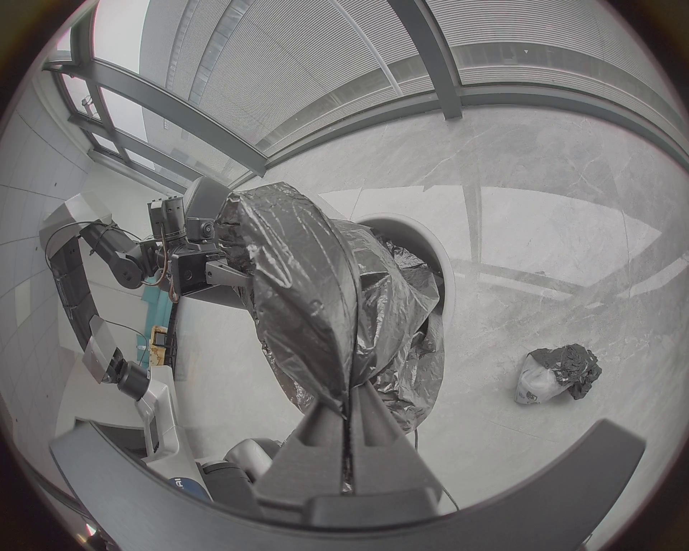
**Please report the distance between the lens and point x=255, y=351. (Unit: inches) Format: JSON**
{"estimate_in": 30.2}

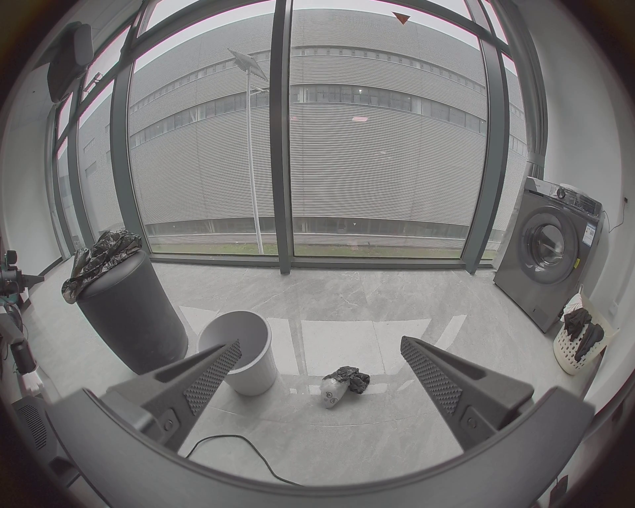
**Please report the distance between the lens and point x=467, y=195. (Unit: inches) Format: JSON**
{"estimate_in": 37.5}

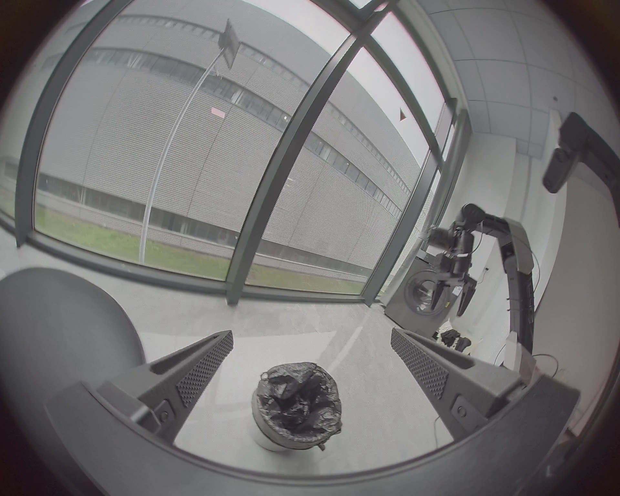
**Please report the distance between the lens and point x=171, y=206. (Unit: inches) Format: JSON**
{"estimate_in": 26.2}

